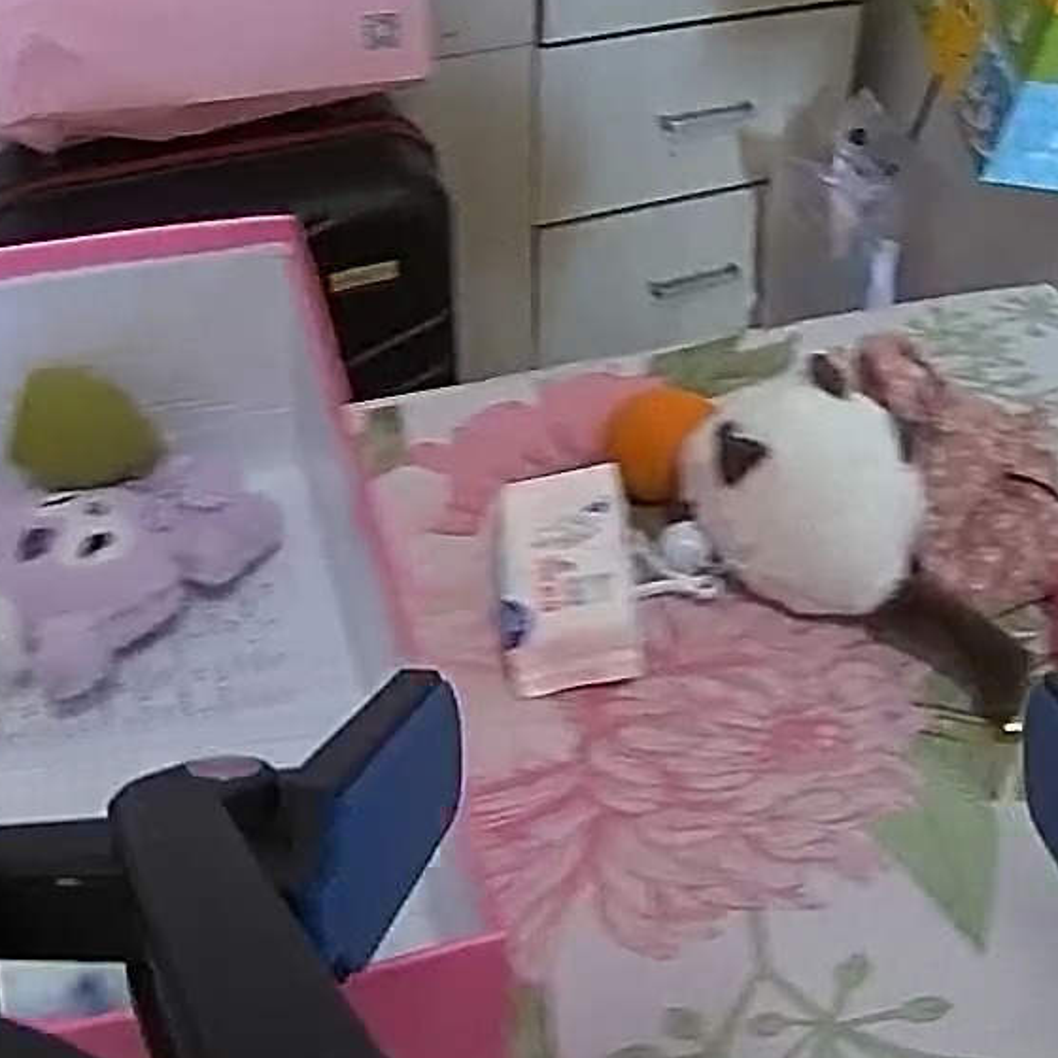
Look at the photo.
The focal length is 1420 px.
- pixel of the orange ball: (658, 433)
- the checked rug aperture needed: can't see any checked rug
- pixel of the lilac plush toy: (110, 556)
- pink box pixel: (34, 341)
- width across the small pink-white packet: 5 cm
